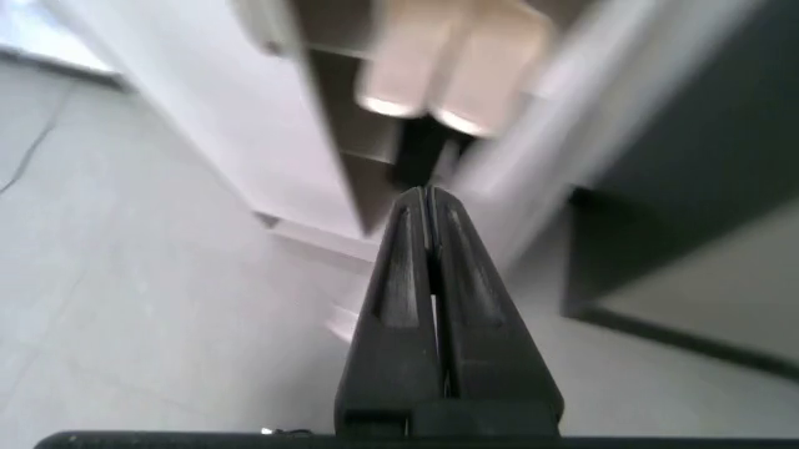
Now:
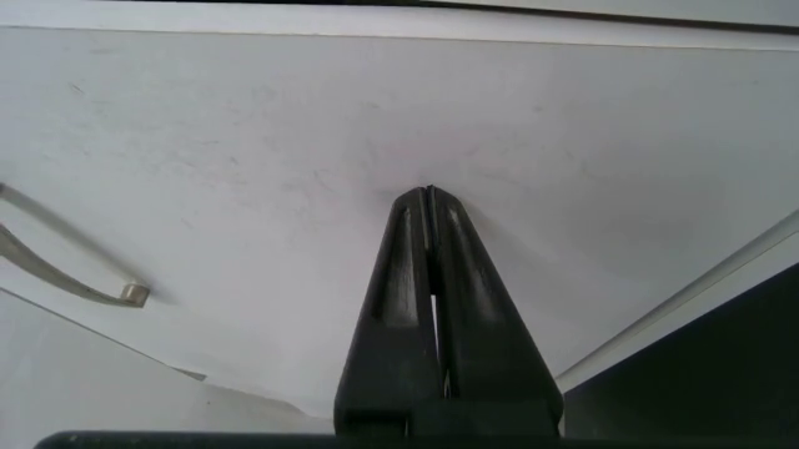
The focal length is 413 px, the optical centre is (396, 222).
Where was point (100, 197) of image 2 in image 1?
out of view
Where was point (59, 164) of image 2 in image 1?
out of view
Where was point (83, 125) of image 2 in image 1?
out of view
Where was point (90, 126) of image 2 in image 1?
out of view
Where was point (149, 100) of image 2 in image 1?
out of view
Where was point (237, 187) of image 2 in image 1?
out of view
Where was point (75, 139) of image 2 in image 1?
out of view
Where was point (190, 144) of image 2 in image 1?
out of view
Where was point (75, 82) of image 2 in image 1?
out of view
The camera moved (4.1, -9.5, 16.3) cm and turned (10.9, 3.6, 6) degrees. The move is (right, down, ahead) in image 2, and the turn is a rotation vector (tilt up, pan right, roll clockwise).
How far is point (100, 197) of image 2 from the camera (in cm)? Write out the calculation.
Same point in image 1: out of view, so can't triangulate
Depth: about 17.3 cm
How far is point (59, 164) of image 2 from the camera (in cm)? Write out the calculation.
Same point in image 1: out of view, so can't triangulate
Depth: about 15.7 cm
